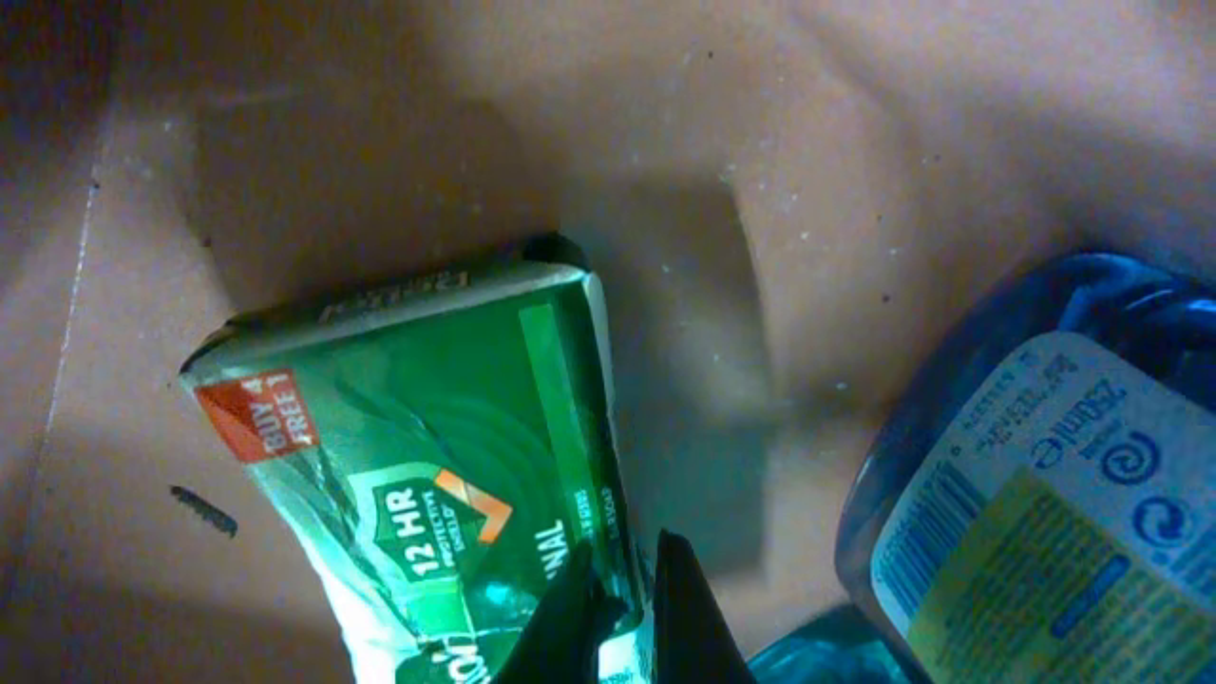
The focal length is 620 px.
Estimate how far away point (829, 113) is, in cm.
9.8
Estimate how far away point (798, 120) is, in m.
0.099
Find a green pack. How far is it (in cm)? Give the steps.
Position in the image: (458, 513)
Edge pixels: (274, 505), (616, 456)
Apparent size = √((616 - 274)² + (505 - 456)²) = 345 px
Real size ≈ 5.2 cm
Distance = focal length × real size / apparent size = 620 × 5.2 / 345 = 9.3 cm
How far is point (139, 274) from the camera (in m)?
0.099
